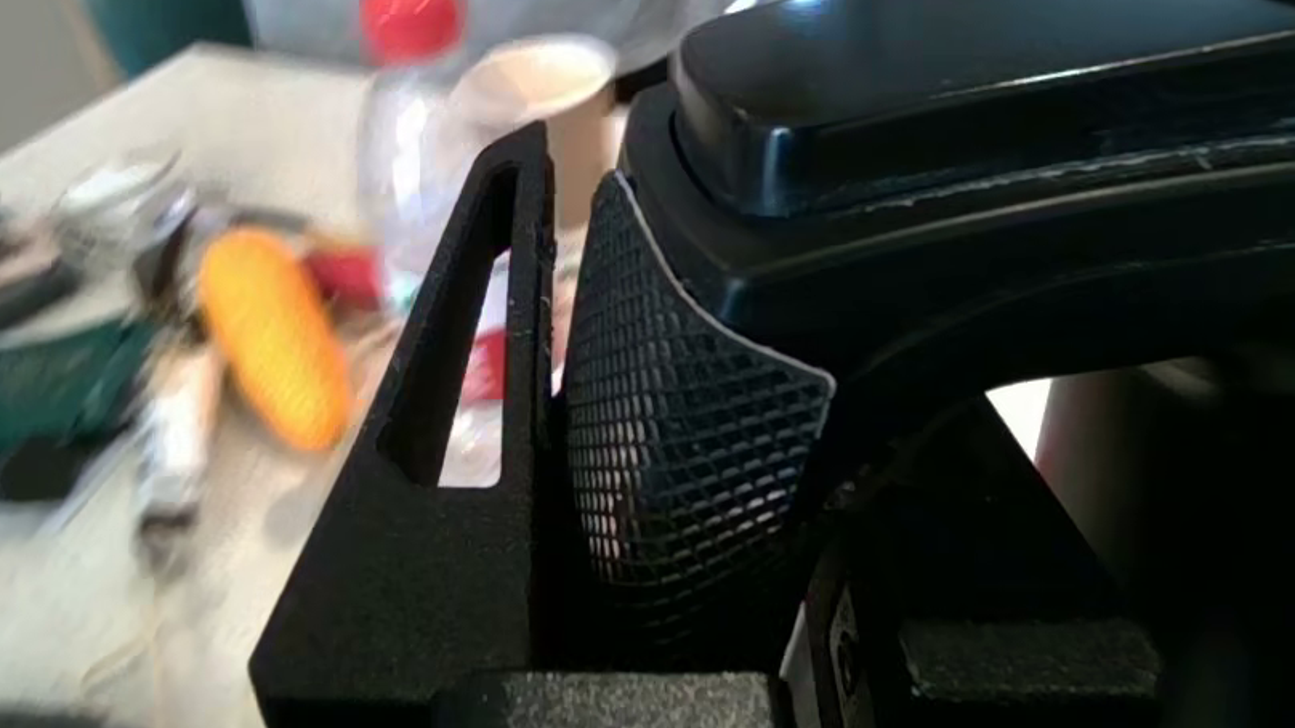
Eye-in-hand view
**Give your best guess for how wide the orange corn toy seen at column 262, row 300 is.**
About 5.0 cm.

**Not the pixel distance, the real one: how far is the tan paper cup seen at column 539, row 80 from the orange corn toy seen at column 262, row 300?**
~17.8 cm

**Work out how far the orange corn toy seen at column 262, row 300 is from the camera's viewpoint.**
Maybe 48.8 cm.

